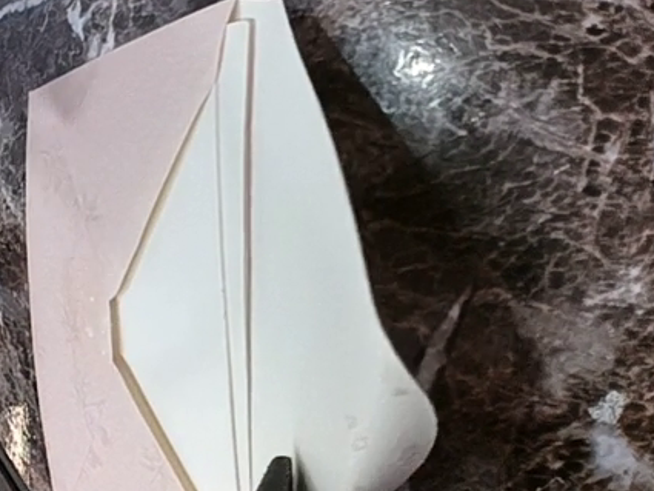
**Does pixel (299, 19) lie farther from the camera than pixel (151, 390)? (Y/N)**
N

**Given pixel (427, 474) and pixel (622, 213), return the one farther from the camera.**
Pixel (427, 474)

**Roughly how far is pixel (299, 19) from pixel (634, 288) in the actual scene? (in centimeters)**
8.1 centimetres

